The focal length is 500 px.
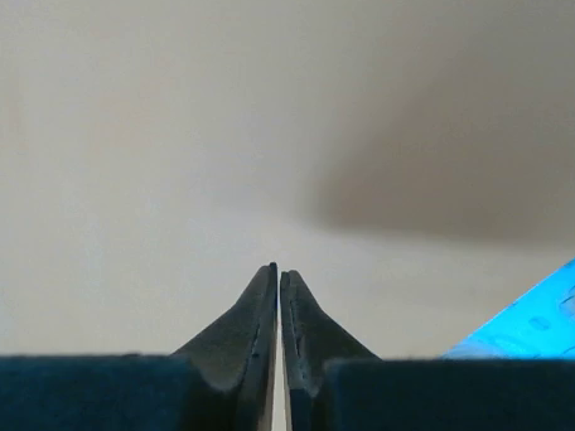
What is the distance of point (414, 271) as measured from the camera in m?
0.173

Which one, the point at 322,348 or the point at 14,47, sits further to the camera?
the point at 14,47

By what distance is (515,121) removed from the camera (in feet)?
0.480

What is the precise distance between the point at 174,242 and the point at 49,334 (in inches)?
4.16

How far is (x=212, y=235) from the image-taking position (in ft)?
0.650

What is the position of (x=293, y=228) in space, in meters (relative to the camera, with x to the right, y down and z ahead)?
(0.002, 0.005, 0.185)

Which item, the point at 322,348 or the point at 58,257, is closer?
the point at 322,348

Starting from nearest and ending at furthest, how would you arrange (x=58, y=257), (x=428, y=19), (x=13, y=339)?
(x=428, y=19), (x=58, y=257), (x=13, y=339)

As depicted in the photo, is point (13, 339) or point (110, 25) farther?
point (13, 339)

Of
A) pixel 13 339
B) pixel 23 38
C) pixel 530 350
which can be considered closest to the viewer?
pixel 530 350

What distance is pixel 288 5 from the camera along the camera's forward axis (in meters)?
0.158

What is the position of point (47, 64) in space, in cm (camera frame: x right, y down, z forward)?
(-9.7, -6.1, 19.8)

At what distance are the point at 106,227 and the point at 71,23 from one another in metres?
0.084

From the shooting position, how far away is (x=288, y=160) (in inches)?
6.93

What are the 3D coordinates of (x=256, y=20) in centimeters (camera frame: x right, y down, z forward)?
(-1.0, -6.4, 16.3)

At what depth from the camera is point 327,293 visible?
189mm

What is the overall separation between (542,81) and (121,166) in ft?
0.508

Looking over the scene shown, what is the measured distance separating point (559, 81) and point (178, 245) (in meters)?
0.148

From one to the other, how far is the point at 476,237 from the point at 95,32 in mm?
156

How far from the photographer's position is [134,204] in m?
0.207

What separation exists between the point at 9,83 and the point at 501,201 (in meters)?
0.199

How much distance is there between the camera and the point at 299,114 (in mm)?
169

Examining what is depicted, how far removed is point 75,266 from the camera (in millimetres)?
233
